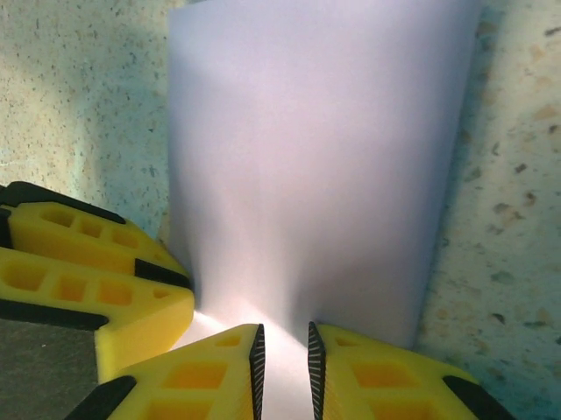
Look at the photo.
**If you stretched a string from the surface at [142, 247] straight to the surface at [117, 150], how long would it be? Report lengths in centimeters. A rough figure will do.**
5 cm

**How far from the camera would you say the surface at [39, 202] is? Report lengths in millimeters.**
Looks like 118 mm.

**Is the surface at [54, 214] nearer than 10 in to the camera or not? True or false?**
True.

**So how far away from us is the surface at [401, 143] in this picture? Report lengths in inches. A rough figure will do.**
Maybe 3 in.

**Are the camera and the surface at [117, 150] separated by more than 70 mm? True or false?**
True.

